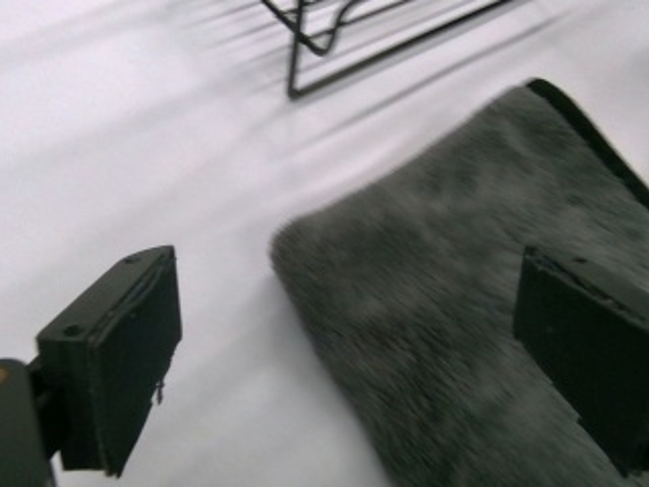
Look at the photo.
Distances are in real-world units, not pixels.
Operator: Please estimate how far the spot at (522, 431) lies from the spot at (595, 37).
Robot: 0.259 m.
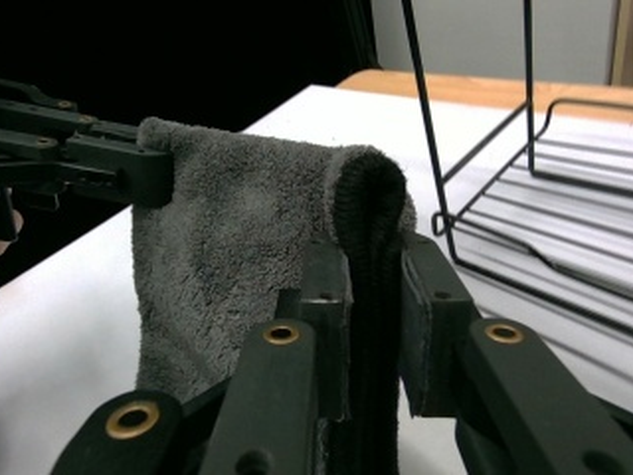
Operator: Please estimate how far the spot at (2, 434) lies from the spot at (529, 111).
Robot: 0.424 m.
